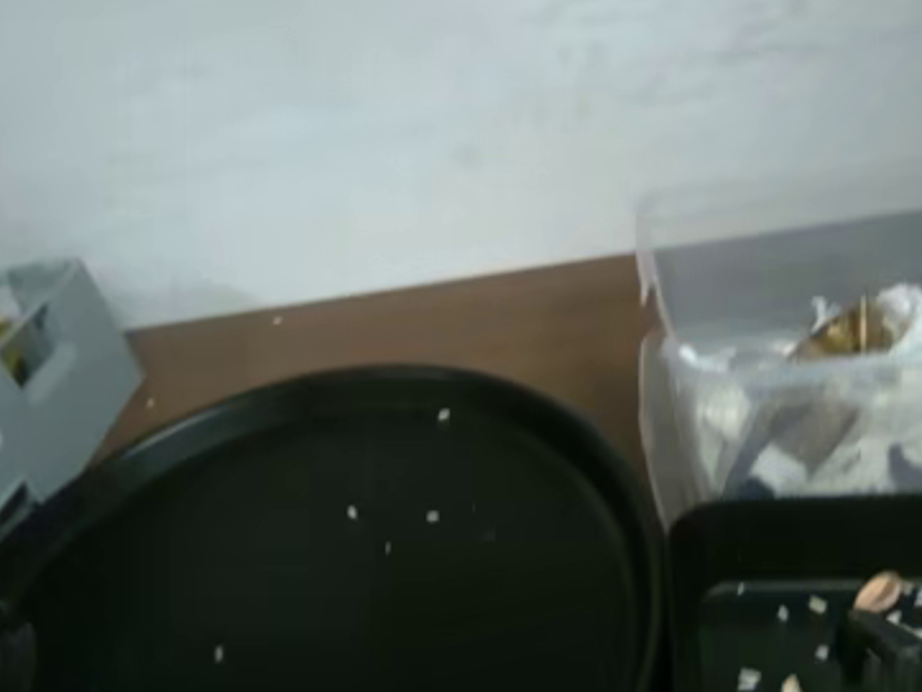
Say whether the arm needs to shift left or right to align with the black tray located at column 287, row 665. Use a full sentence.
In this image, the black tray located at column 287, row 665 sits on the gripper's left.

how far do the fingers have to go forward to get to the black tray located at column 287, row 665
Report lengths in cm. Use a full sentence.
In the pointing direction, the distance still to close between the jaws and the black tray located at column 287, row 665 is 20.5 cm.

